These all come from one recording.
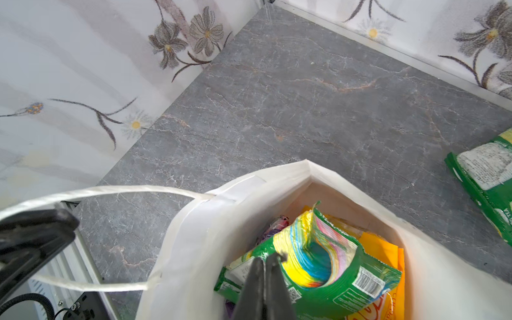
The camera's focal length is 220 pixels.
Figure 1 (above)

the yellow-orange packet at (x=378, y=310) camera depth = 23.3 cm
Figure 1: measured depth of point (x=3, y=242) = 10.3 cm
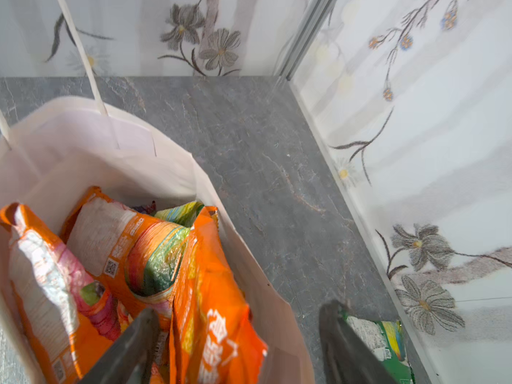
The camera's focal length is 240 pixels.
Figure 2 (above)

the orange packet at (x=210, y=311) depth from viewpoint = 10.2 cm
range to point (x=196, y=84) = 54.7 cm
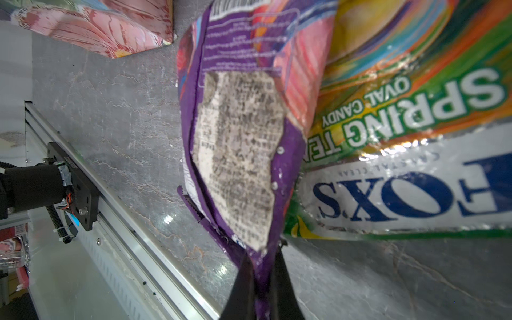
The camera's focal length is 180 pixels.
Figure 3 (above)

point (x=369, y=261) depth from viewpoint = 10.6 cm
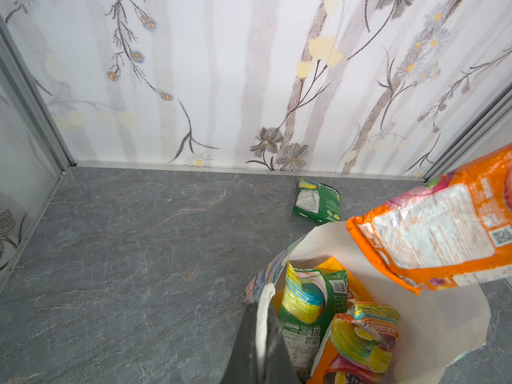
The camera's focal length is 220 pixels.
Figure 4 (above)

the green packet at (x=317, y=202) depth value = 55.7 cm
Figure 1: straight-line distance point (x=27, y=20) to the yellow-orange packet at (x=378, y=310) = 60.2 cm
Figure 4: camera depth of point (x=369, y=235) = 17.3 cm
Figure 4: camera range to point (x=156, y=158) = 58.8 cm
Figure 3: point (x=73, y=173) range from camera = 29.3 cm
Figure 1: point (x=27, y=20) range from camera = 33.7 cm
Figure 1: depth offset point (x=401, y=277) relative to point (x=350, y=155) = -18.4 cm
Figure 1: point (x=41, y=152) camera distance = 45.9 cm
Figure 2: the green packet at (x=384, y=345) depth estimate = 42.5 cm
